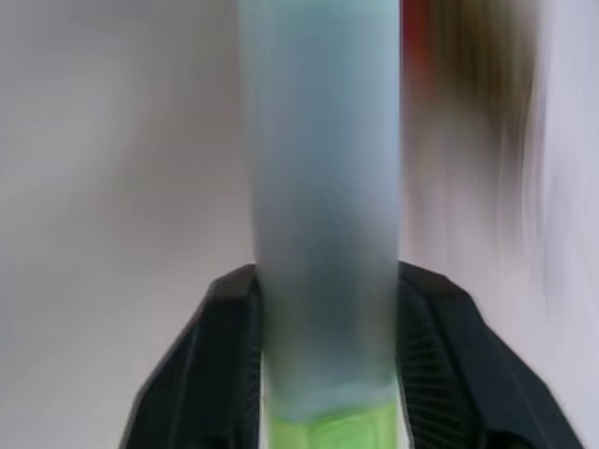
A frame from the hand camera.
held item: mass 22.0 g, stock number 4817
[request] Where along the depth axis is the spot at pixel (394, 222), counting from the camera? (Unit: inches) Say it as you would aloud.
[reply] three inches
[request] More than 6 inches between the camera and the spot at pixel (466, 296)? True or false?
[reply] false
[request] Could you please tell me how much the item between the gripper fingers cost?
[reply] Can't tell from the photo.
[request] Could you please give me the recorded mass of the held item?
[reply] 22.0 g
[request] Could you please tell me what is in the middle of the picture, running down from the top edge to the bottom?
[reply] It is a cloudy, bluish-grey cylindrical object with a bright green part at the bottom.
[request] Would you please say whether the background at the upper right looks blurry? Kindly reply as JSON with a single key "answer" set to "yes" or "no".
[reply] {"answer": "yes"}
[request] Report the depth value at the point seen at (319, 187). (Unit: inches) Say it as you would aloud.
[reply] three inches
